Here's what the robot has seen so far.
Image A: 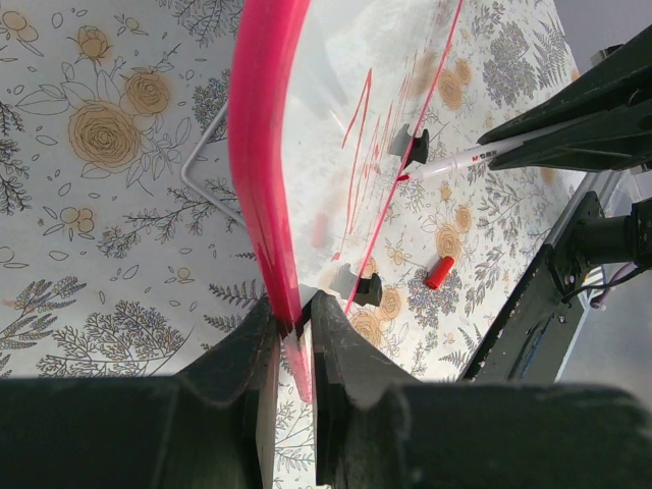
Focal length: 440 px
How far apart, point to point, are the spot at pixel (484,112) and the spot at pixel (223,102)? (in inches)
14 inches

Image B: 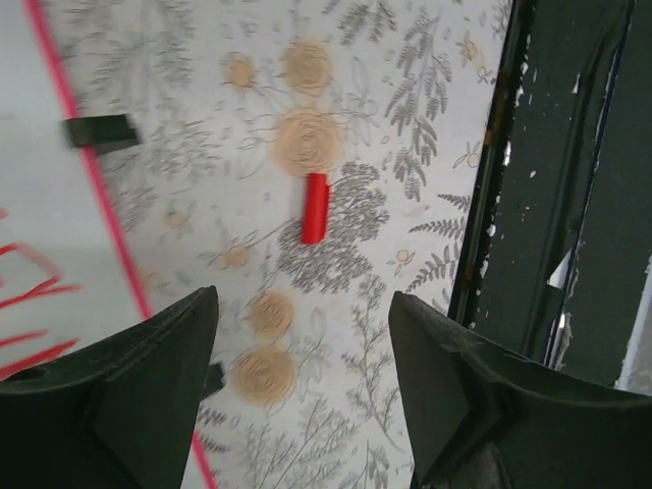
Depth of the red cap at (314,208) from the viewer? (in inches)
10 inches

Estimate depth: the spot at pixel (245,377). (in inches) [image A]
3 inches

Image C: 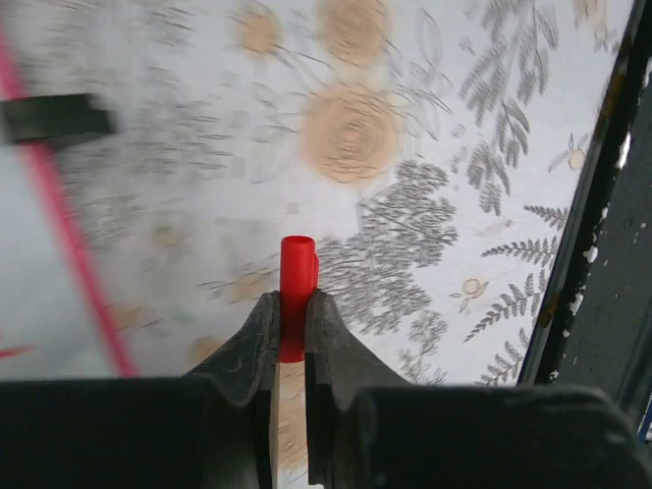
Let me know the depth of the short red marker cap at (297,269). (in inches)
5 inches

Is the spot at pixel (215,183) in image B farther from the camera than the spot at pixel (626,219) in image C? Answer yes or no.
Yes

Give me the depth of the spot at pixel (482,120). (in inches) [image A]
20 inches

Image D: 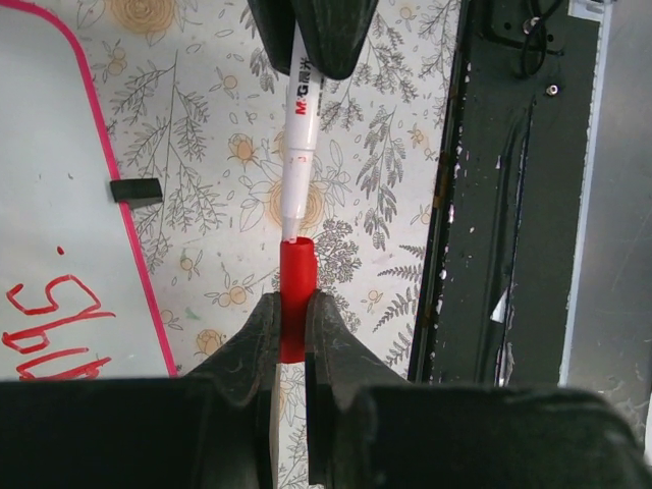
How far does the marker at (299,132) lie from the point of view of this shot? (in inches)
5 inches

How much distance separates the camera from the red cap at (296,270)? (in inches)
5 inches

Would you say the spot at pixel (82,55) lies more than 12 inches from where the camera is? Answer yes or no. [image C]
No

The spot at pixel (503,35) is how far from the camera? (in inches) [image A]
23 inches

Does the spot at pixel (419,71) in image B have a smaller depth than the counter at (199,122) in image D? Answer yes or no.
Yes

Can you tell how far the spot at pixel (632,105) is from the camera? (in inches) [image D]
16 inches

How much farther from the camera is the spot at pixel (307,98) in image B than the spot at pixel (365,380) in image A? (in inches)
7 inches

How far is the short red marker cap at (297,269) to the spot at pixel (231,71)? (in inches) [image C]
3 inches

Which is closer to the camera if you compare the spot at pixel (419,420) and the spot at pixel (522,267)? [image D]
The spot at pixel (419,420)

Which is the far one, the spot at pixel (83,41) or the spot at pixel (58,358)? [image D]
The spot at pixel (83,41)

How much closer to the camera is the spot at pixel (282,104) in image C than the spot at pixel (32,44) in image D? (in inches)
2 inches

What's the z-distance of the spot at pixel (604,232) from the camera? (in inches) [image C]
8 inches

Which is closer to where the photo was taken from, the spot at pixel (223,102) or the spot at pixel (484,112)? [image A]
The spot at pixel (223,102)

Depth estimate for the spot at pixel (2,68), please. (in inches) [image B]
7 inches

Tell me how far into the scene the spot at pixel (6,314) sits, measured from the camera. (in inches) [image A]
8 inches

